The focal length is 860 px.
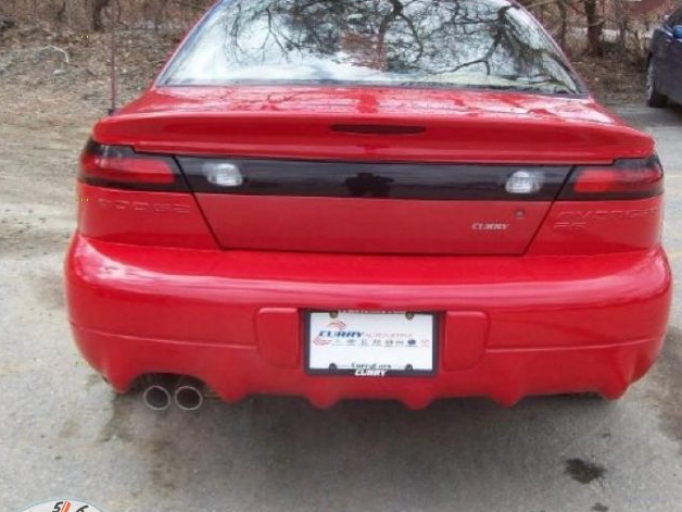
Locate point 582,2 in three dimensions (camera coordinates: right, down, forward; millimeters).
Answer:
(3729, -3902, 12989)

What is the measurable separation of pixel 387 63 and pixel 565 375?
4.26 feet

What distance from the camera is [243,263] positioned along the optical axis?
2426mm

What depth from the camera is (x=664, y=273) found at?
2.55 metres

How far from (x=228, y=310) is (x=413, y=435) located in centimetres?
109

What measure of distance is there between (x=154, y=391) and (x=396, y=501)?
828mm

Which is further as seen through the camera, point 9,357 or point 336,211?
point 9,357

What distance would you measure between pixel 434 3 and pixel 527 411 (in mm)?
1721

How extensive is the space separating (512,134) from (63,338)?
2365 millimetres

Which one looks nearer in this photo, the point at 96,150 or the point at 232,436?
the point at 96,150

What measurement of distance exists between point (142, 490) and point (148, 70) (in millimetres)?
8998

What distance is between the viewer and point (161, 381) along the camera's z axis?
104 inches

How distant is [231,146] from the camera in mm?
2398

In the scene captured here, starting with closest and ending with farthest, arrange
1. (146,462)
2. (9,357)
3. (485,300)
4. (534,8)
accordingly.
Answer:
(485,300) → (146,462) → (9,357) → (534,8)

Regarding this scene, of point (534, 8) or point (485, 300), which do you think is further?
point (534, 8)

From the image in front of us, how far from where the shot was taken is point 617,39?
13.4m

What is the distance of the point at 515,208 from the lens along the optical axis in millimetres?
2416

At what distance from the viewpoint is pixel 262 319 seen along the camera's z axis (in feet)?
7.71

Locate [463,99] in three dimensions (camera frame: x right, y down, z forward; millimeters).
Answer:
(386, -493, 2689)

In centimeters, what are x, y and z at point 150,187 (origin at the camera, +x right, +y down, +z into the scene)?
(-54, -19, 245)

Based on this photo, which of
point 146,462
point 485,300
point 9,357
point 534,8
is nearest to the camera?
point 485,300

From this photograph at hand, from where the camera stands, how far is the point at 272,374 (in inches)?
95.2

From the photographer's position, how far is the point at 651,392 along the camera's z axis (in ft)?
11.4
